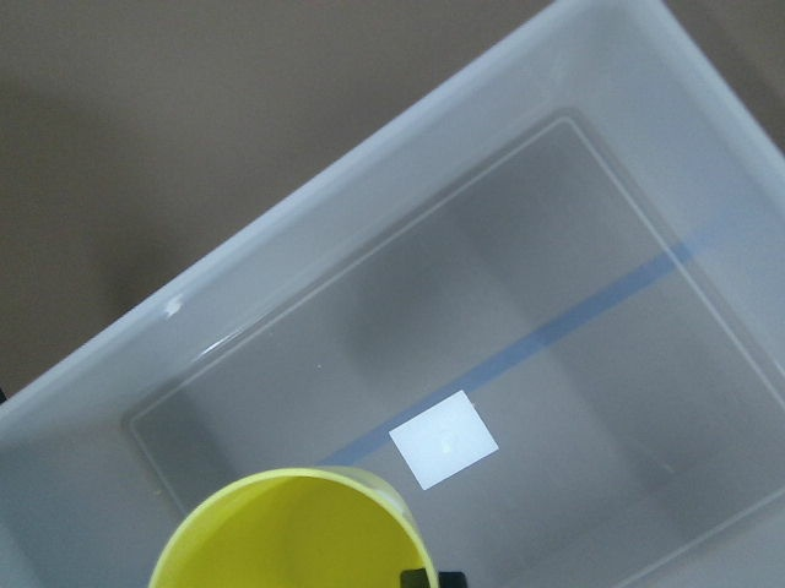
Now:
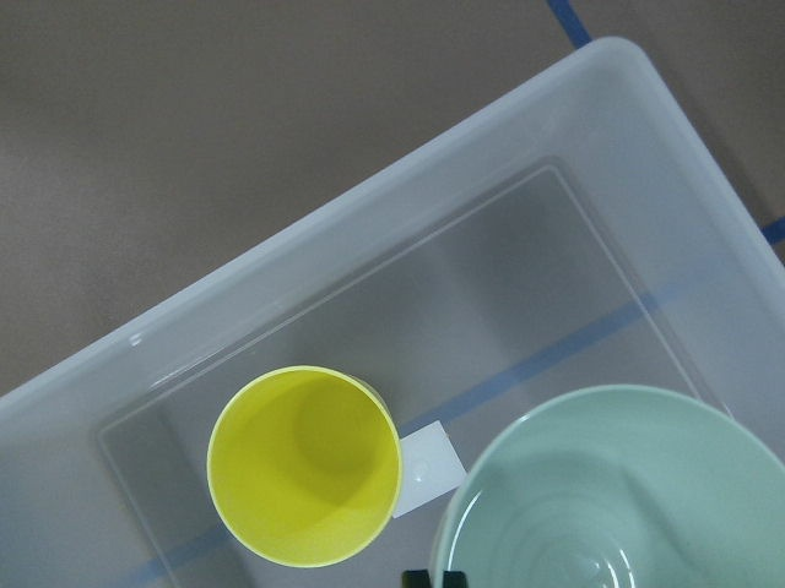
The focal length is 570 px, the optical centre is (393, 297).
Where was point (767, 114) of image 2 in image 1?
out of view
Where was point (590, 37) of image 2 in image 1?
out of view
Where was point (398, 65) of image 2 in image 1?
out of view
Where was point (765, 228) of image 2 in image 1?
out of view
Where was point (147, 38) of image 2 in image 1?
out of view
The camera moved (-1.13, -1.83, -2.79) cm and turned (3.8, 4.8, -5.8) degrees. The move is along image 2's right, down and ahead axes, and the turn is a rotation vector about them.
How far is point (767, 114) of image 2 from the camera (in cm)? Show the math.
In image 1: out of view, so can't triangulate
Depth: about 29.9 cm
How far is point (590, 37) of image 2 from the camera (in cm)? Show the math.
In image 1: out of view, so can't triangulate
Depth: about 30.9 cm
